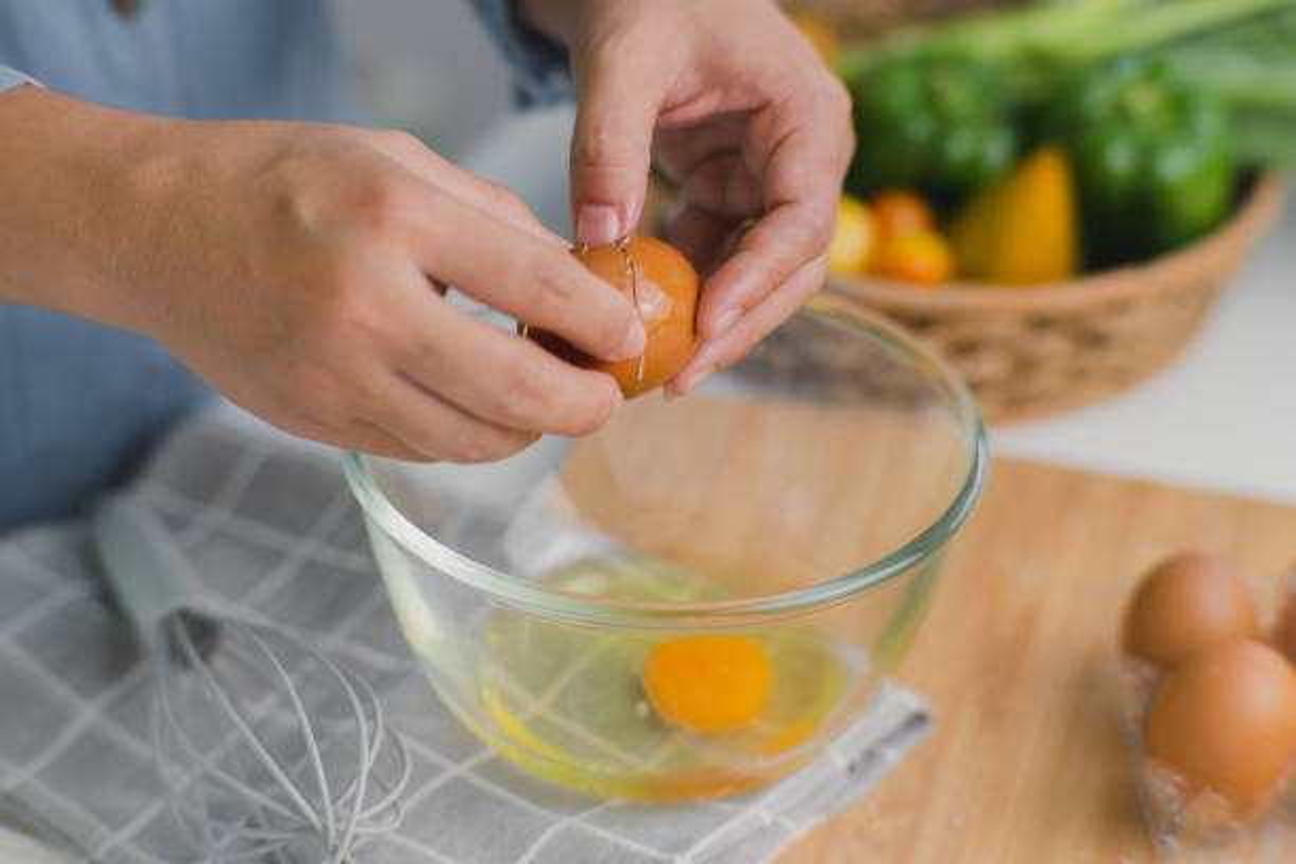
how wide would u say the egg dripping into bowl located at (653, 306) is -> 46 mm.
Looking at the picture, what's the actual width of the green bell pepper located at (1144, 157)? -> 86 mm.
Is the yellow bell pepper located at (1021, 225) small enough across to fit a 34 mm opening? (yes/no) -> No.
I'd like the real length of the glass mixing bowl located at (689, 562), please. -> 198 mm.
